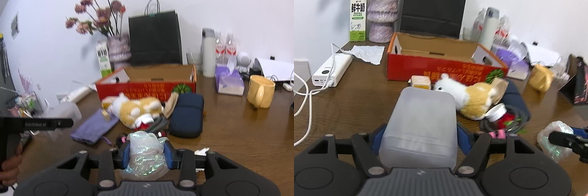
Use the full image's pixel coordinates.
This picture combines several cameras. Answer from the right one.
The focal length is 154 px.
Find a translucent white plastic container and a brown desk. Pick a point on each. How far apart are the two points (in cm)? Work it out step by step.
Translucent white plastic container: at (421, 123), depth ~ 12.5 cm
Brown desk: at (357, 98), depth ~ 30.2 cm
Offset in the image plane ~ 13.3 cm
Depth offset = 30.2 - 12.5 = 17.7 cm
Total distance = sqrt(offset in the image plane**2 + depth offset**2) = sqrt(13.3**2 + 17.7**2) = 22.1 cm
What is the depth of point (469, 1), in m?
0.639
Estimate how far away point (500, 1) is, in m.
0.631
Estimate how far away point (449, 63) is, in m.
0.359
